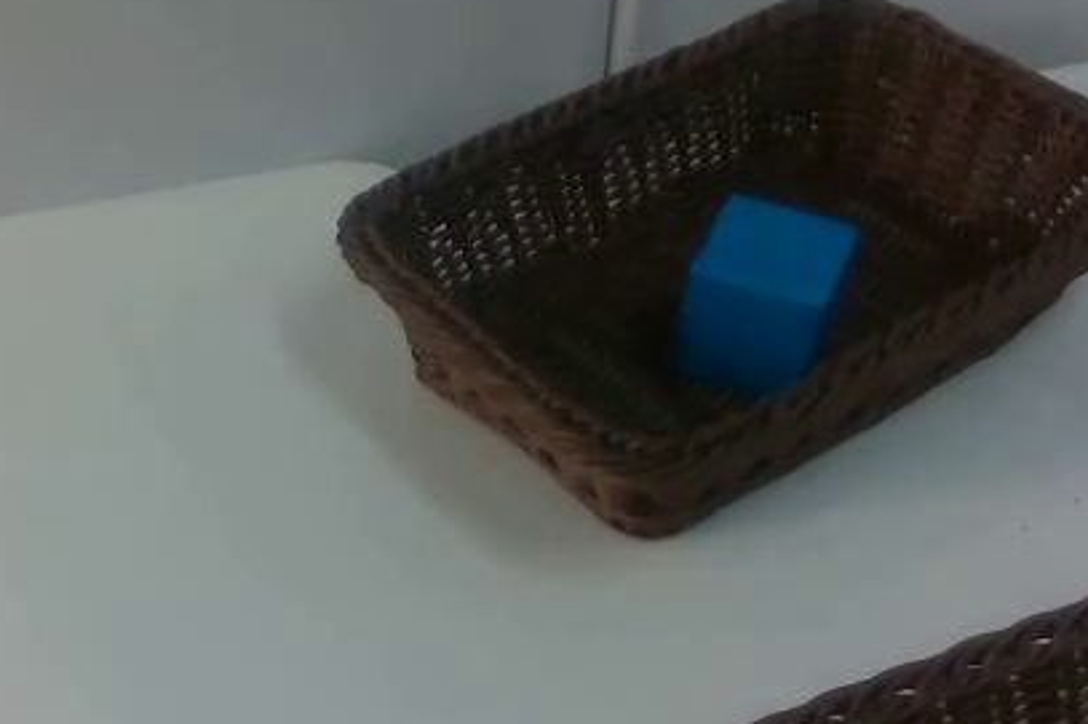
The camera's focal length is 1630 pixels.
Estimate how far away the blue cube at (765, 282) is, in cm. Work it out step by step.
Physical span ≈ 6.9 cm
Edges: (730, 388), (789, 210)
Apparent span = sqrt((789 - 730)^2 + (388 - 210)^2) = 188 px
Distance = focal length * physical span / apparent span = 1630 * 6.9 / 188 = 59.8 cm
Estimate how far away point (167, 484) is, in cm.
63.1
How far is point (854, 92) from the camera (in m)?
0.721
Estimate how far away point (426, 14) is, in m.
0.730
